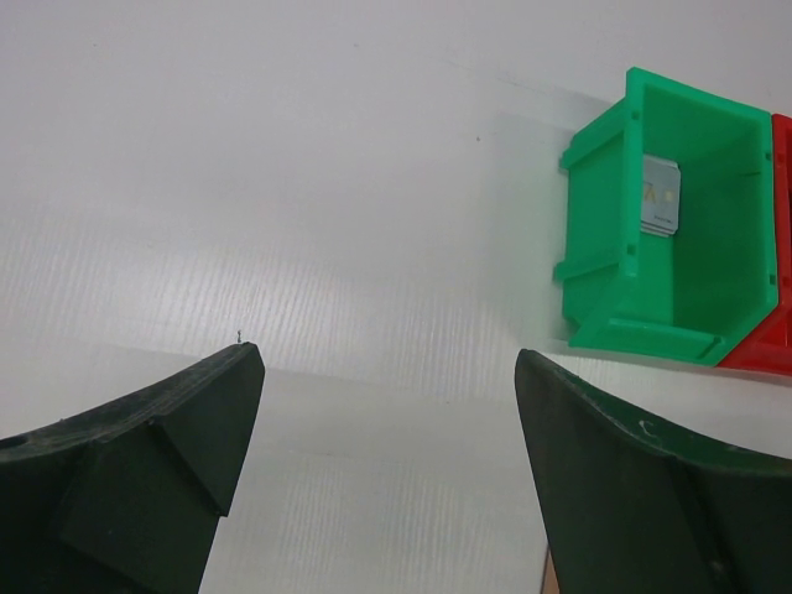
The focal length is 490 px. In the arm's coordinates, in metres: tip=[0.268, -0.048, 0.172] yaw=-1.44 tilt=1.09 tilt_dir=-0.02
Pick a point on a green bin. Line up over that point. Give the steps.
Green bin: at (619, 267)
Spot straight below the gripper: (325, 370)
Gap right in the image ≈ 0.163 m
Gap up in the image ≈ 0.061 m
Image right, in the arm's axes = (cos(yaw), sin(yaw)) = (cos(-1.44), sin(-1.44)) = (0.130, -0.991)
Image up, in the arm's axes = (-sin(yaw), cos(yaw)) = (0.991, 0.130)
Move = gap right * image right + gap up * image up = 0.163 * (0.130, -0.991) + 0.061 * (0.991, 0.130) = (0.082, -0.154) m
New position = tip + move = (0.268, -0.048) + (0.082, -0.154) = (0.350, -0.202) m
Distance to move = sqrt(0.082^2 + (-0.154)^2) = 0.174 m
Lined up to begin with (within 0.02 m)? 0.174 >= 0.02, so no
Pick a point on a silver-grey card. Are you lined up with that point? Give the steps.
Silver-grey card: at (660, 198)
Spot straight below the gripper: (325, 370)
Gap right in the image ≈ 0.261 m
Gap up in the image ≈ 0.140 m
Image right, in the arm's axes = (cos(yaw), sin(yaw)) = (cos(-1.44), sin(-1.44)) = (0.130, -0.991)
Image up, in the arm's axes = (-sin(yaw), cos(yaw)) = (0.991, 0.130)
Move = gap right * image right + gap up * image up = 0.261 * (0.130, -0.991) + 0.140 * (0.991, 0.130) = (0.173, -0.240) m
New position = tip + move = (0.268, -0.048) + (0.173, -0.240) = (0.441, -0.288) m
Distance to move = sqrt(0.173^2 + (-0.240)^2) = 0.296 m
Lined up (within 0.02 m)? 0.296 >= 0.02, so no
